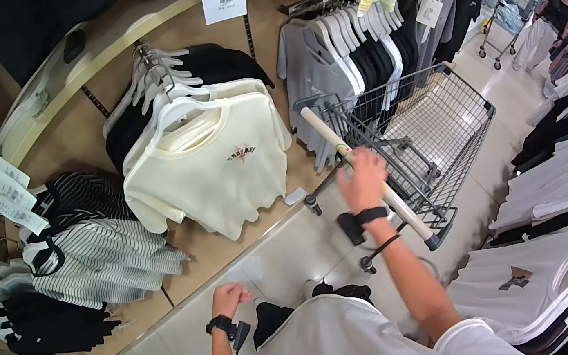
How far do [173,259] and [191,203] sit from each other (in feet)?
1.54

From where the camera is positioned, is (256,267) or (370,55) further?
(256,267)

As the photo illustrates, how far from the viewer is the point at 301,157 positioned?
1556mm

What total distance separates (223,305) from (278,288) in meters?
0.90

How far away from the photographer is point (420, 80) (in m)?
0.94

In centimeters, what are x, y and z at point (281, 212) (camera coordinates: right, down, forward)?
(-1.7, 19.4, 140.7)

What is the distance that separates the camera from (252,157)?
79.7 cm

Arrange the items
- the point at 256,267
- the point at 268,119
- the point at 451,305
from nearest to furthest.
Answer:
the point at 451,305 < the point at 268,119 < the point at 256,267

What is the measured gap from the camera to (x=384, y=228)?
425mm

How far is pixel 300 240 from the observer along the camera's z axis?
1434mm

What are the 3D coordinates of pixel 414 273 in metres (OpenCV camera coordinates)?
(0.216, 0.165, 0.360)

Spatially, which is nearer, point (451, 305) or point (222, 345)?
point (451, 305)

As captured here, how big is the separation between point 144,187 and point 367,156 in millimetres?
518

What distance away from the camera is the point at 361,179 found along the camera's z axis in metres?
0.45

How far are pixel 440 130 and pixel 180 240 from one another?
5.156 ft

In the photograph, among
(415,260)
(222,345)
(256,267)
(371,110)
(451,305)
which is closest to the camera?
(451,305)

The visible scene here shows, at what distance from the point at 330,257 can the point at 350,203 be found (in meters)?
1.03

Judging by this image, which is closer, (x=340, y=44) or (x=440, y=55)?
(x=340, y=44)

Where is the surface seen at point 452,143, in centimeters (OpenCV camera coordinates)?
(85.5, -17.4, 106.5)

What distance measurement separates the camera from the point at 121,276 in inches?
29.81

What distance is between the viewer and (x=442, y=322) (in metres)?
0.29

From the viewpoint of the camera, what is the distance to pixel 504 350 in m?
0.13

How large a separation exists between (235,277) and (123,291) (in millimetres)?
692
